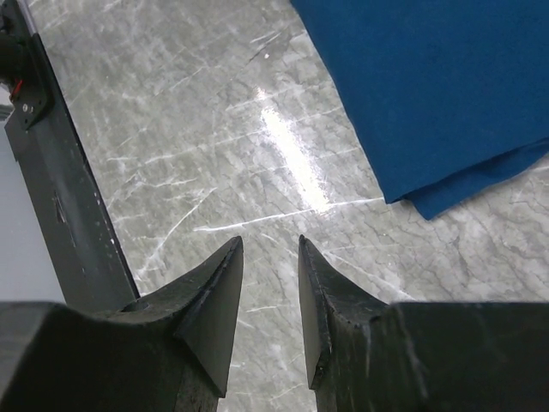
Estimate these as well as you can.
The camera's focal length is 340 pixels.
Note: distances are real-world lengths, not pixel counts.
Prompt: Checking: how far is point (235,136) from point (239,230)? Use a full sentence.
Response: In the real scene, point (235,136) and point (239,230) are separated by 8.6 centimeters, point to point.

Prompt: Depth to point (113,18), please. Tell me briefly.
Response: In camera coordinates, point (113,18) has a depth of 39.0 centimeters.

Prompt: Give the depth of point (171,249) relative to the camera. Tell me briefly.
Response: Point (171,249) lies at roughly 34.3 centimeters from the camera.

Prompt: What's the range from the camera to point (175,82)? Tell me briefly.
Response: Point (175,82) has a depth from the camera of 34.2 centimeters.

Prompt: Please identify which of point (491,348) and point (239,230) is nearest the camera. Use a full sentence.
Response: Checking point (491,348) against point (239,230), the one with less depth is point (491,348).

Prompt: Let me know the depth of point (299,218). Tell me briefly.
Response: In camera coordinates, point (299,218) has a depth of 27.7 centimeters.

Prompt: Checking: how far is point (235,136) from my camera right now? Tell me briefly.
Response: Point (235,136) is at a depth of 30.7 centimeters.

